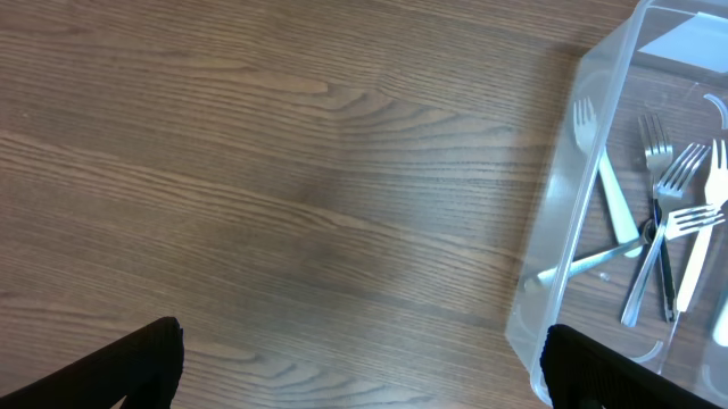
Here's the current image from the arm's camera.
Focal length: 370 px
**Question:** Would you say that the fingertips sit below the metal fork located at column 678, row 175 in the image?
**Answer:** Yes.

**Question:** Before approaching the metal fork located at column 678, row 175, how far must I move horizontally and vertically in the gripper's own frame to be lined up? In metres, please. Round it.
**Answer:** The gripper should go 0.31 metres right and 0.06 metres down.

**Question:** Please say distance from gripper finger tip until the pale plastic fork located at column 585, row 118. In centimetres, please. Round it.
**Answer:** Distance is 30 centimetres.

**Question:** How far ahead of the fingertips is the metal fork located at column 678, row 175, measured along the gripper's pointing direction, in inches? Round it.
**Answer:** I'd say 10 inches.

